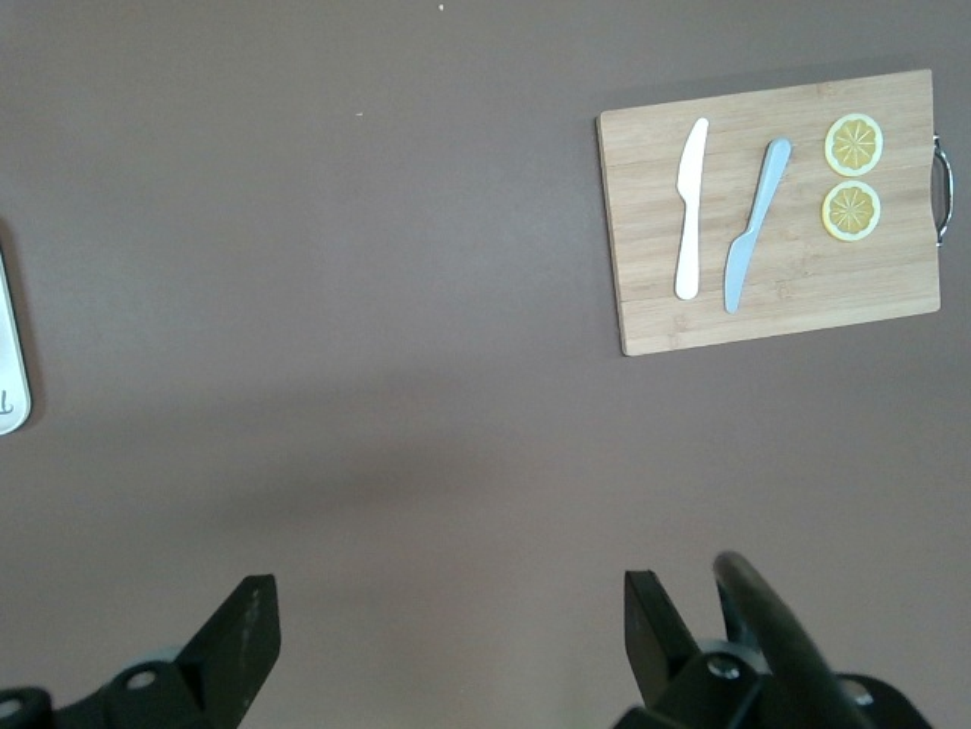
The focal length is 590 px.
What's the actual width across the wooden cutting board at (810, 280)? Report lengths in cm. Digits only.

32.5

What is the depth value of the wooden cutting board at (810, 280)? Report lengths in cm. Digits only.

58.4

